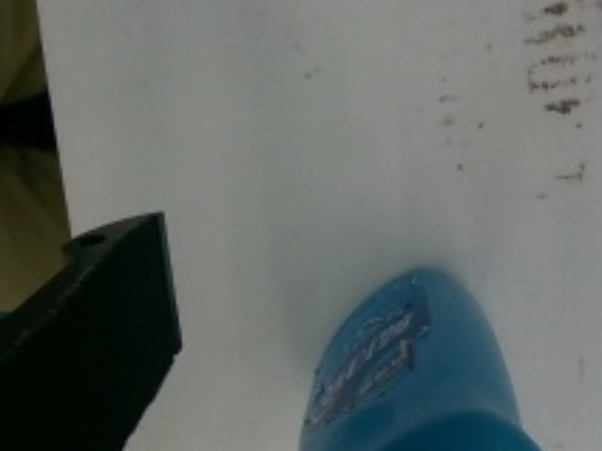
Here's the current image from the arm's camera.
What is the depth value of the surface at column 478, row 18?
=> About 27.4cm from the camera.
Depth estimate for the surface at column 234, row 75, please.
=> 29.3cm, roughly.
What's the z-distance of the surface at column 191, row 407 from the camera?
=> Depth: 31.9cm.
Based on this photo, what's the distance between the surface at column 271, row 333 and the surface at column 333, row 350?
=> That's roughly 4.3cm.
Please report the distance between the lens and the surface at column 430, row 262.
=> Its depth is about 29.3cm.
